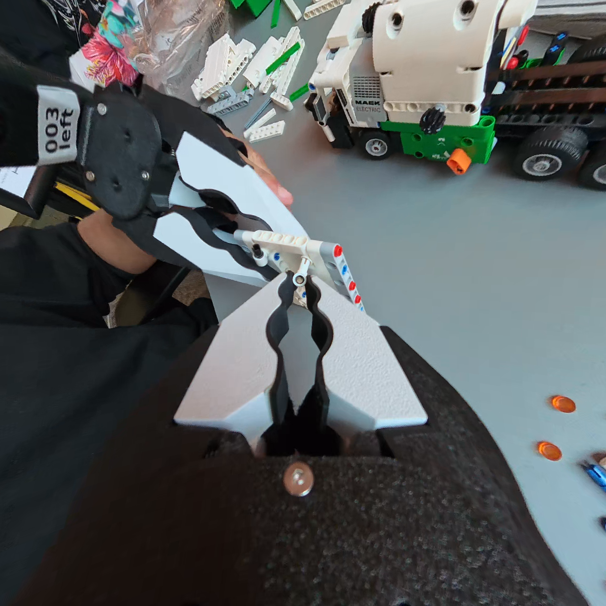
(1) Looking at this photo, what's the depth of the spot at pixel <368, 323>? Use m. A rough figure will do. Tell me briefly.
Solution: Approximately 0.10m.
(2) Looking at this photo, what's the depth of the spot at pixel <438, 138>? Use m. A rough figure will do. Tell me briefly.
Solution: Approximately 0.17m.
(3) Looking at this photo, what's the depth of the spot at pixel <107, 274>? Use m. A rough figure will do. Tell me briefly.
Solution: Approximately 0.37m.
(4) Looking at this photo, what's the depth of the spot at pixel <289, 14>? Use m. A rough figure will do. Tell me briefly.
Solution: Approximately 0.34m.
